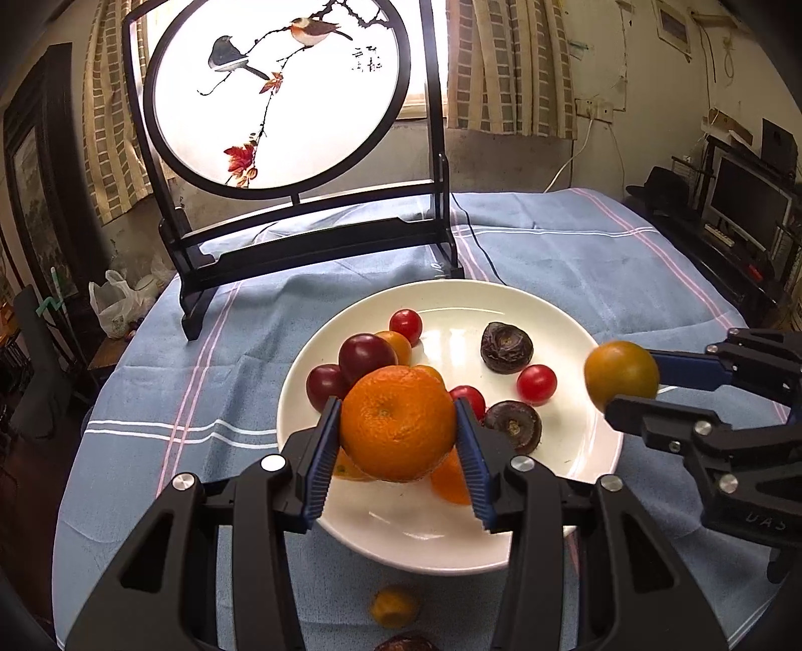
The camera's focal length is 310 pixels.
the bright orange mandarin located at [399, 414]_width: 4.1 cm.
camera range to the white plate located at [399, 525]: 16.3 cm.
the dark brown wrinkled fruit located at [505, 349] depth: 23.6 cm.
